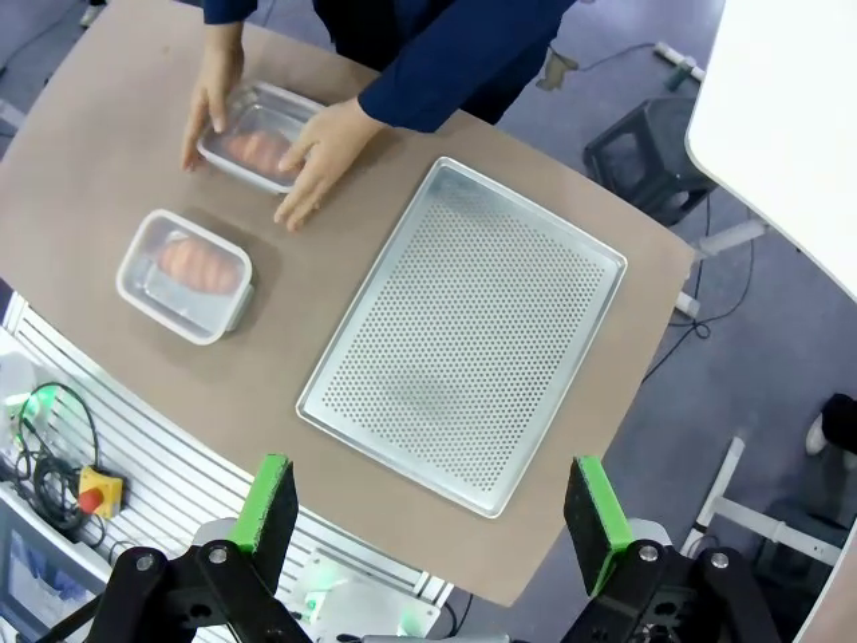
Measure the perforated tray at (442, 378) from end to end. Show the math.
Real size ≈ 40.7 cm
Opposite edges: (393, 468), (537, 206)
Apparent size = √((537 − 393)² + (468 − 206)²) = 299 px
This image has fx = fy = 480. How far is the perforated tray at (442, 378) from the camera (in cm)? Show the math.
Depth = focal length × real size / apparent size = 480 × 40.7 / 299 = 65.3 cm
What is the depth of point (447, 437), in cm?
62.9
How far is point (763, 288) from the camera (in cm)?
155.7
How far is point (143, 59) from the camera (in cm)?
65.2
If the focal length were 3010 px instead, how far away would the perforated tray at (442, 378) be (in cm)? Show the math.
Depth = focal length × real size / apparent size = 3010 × 40.7 / 299 = 409.7 cm
